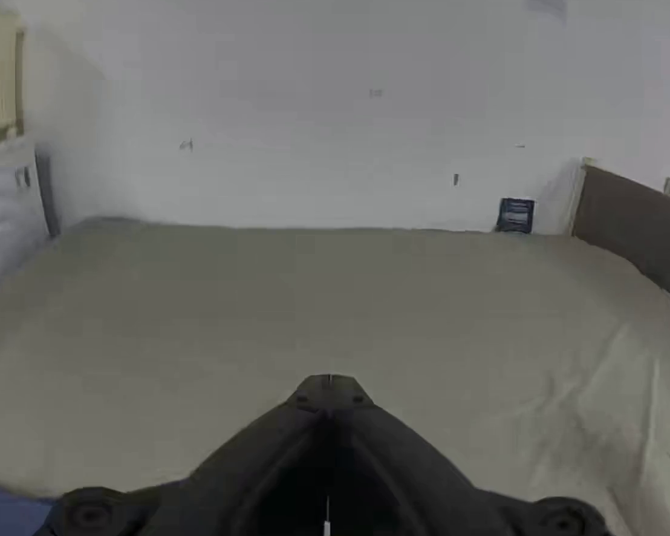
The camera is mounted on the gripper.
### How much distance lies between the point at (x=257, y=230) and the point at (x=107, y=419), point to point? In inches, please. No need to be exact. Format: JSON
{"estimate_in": 32}

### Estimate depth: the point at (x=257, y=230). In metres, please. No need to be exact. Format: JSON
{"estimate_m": 1.12}

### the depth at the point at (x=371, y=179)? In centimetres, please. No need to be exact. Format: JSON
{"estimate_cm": 118}

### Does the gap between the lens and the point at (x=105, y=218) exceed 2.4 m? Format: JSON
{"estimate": false}

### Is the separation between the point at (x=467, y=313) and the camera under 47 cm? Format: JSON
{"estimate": false}

